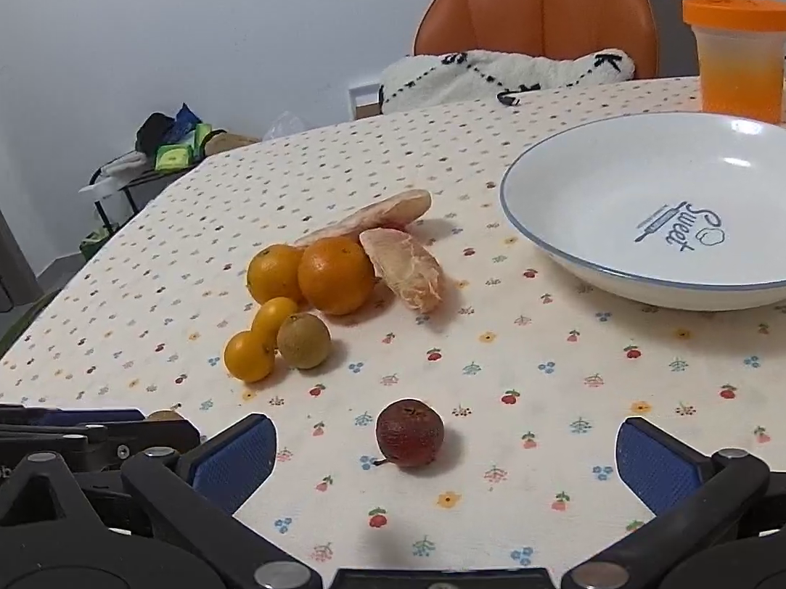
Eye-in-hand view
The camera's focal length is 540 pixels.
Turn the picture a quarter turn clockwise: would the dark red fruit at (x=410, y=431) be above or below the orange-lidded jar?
above

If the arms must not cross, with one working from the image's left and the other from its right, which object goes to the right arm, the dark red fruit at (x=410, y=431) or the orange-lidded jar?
the orange-lidded jar

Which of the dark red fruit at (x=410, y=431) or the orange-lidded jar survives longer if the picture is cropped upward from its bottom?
the orange-lidded jar

